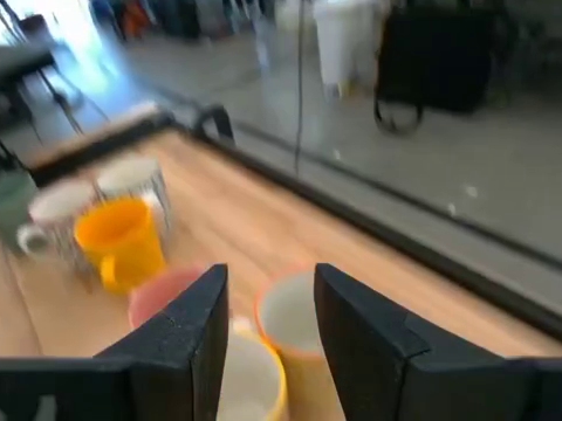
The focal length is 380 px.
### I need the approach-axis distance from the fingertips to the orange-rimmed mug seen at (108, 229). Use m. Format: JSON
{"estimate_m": 0.342}

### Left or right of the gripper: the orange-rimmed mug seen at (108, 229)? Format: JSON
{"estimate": "left"}

